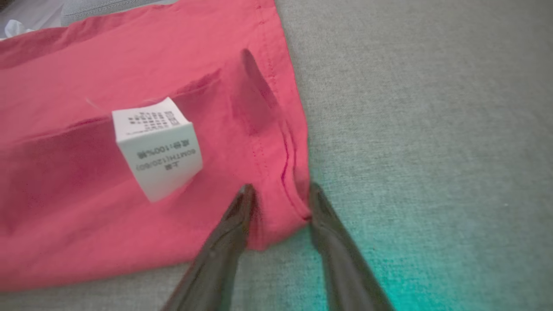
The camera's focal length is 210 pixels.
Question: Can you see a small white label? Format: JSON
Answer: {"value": true}

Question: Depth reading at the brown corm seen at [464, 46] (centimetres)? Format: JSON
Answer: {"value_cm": null}

